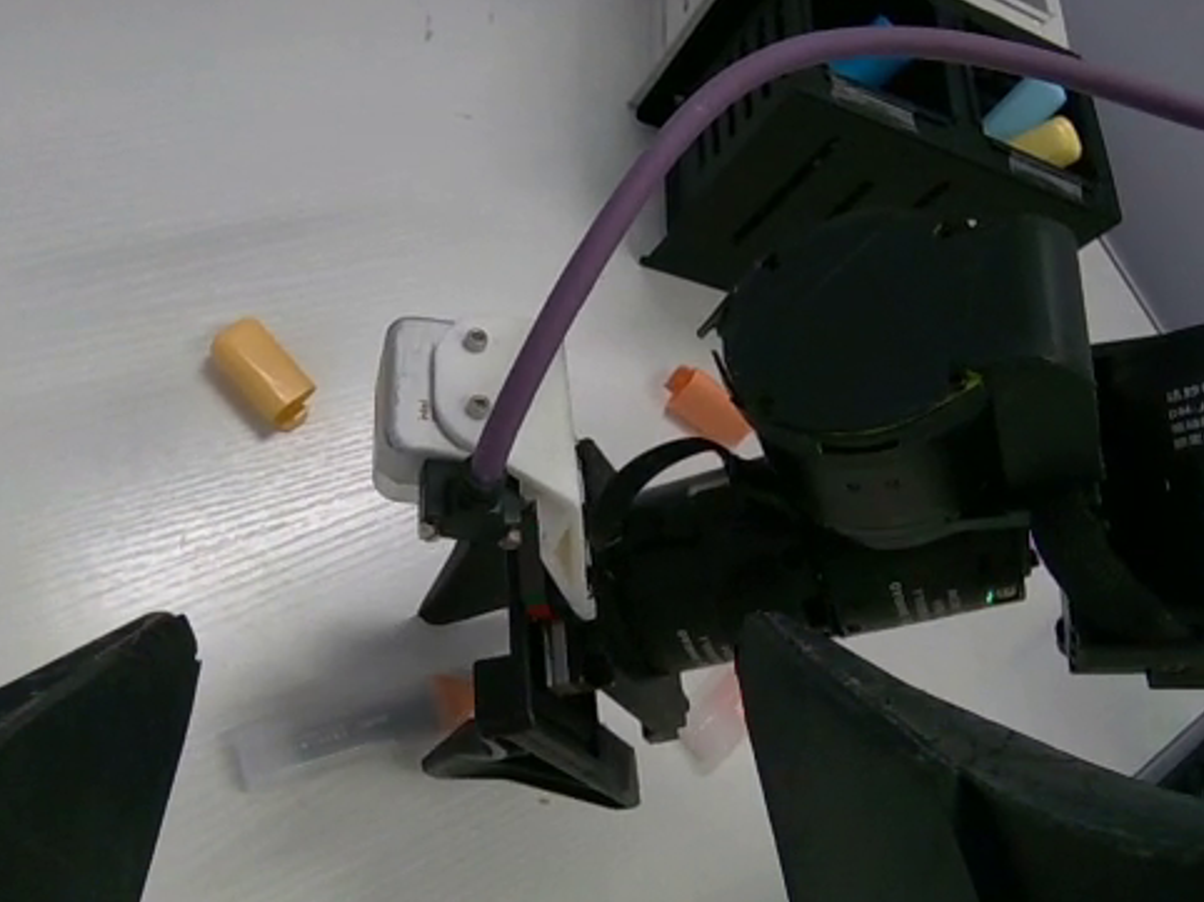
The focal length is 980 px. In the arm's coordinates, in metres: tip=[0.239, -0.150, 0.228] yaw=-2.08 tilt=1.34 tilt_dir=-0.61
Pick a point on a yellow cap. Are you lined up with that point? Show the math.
Yellow cap: pixel (248, 353)
Spot straight below the gripper: (247, 819)
Gap right in the picture ≈ -0.021 m
Gap up in the picture ≈ 0.168 m
Picture right, in the arm's axes = (cos(yaw), sin(yaw)) = (cos(-2.08), sin(-2.08)) = (-0.487, -0.873)
Picture up, in the arm's axes = (-sin(yaw), cos(yaw)) = (0.873, -0.487)
Move = gap right × picture right + gap up × picture up = -0.021 × (-0.487, -0.873) + 0.168 × (0.873, -0.487) = (0.157, -0.063) m
Goal = tip + move = (0.239, -0.150) + (0.157, -0.063) = (0.396, -0.213) m
Distance to move = √(0.157² + (-0.063)²) = 0.169 m
Lined up (within 0.02 m)? 0.169 ≥ 0.02, so no
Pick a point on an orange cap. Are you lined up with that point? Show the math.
Orange cap: pixel (698, 403)
Spot straight below the gripper: (247, 819)
Gap right in the picture ≈ 0.188 m
Gap up in the picture ≈ 0.198 m
Picture right, in the arm's axes = (cos(yaw), sin(yaw)) = (cos(-2.08), sin(-2.08)) = (-0.487, -0.873)
Picture up, in the arm's axes = (-sin(yaw), cos(yaw)) = (0.873, -0.487)
Move = gap right × picture right + gap up × picture up = 0.188 × (-0.487, -0.873) + 0.198 × (0.873, -0.487) = (0.081, -0.261) m
Goal = tip + move = (0.239, -0.150) + (0.081, -0.261) = (0.320, -0.411) m
Distance to move = √(0.081² + (-0.261)²) = 0.273 m
Lined up (within 0.02 m)? 0.273 ≥ 0.02, so no
